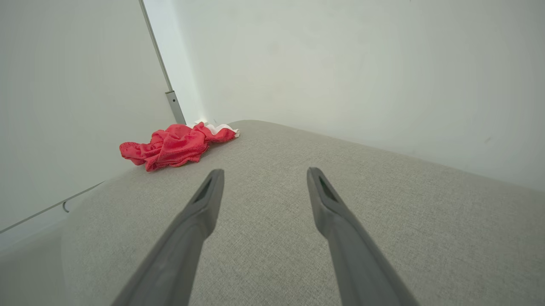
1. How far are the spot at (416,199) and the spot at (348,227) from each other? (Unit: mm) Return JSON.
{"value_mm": 223}
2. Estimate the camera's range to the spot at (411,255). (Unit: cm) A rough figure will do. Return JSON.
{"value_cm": 19}
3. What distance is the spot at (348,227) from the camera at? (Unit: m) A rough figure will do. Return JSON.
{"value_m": 0.08}
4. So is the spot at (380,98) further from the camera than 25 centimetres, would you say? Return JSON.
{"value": true}
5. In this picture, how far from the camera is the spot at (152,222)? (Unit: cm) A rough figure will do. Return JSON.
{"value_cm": 30}
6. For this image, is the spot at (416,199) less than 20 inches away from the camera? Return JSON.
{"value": true}
